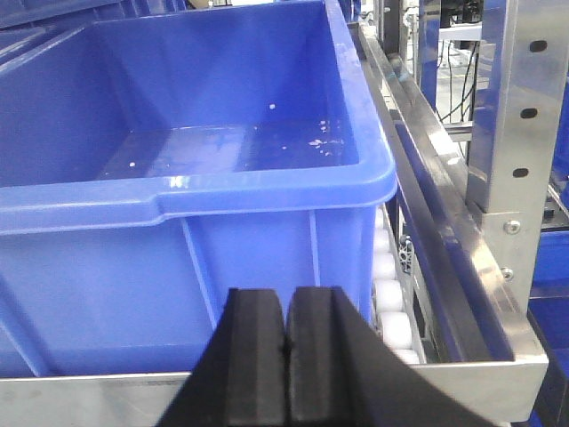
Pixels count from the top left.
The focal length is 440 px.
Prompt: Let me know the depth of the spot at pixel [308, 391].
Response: About 79mm from the camera.

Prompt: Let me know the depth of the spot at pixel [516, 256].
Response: About 395mm from the camera.

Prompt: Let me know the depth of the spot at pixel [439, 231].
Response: About 422mm from the camera.

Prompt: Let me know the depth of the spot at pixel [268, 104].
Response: About 665mm from the camera.

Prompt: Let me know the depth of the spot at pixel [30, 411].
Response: About 323mm from the camera.

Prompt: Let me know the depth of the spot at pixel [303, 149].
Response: About 592mm from the camera.

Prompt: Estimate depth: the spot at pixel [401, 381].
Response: 74mm.

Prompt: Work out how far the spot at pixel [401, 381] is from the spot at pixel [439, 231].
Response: Just about 370mm.

